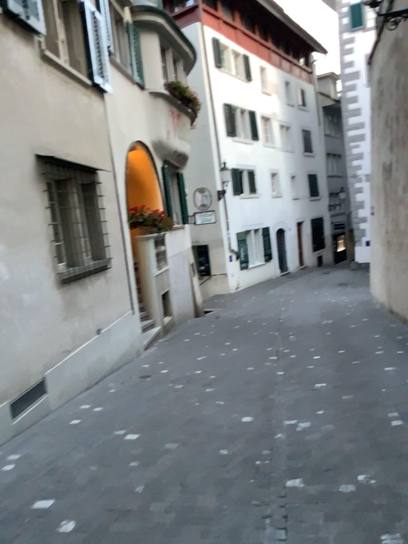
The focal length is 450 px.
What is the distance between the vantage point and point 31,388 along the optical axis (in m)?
4.59

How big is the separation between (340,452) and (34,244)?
356 cm

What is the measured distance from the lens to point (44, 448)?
12.2 ft

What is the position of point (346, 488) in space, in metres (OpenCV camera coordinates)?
(0.87, 1.35, 2.72)

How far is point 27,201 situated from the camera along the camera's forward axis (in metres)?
4.72

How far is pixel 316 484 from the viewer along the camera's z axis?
2.82 m

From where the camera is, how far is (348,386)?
15.6 ft

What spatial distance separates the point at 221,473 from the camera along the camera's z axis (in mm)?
3086

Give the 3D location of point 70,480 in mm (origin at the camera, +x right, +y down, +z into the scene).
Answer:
(-919, 1481, 3109)

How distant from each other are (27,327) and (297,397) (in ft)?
9.36

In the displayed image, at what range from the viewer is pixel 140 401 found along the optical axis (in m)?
4.89

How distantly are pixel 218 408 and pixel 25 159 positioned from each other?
325cm

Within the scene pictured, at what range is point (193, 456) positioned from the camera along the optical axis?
3.39 m

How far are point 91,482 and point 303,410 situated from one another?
6.86 ft

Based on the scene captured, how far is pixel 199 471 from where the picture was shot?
313 cm

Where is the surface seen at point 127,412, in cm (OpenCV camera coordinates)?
(-76, 148, 455)
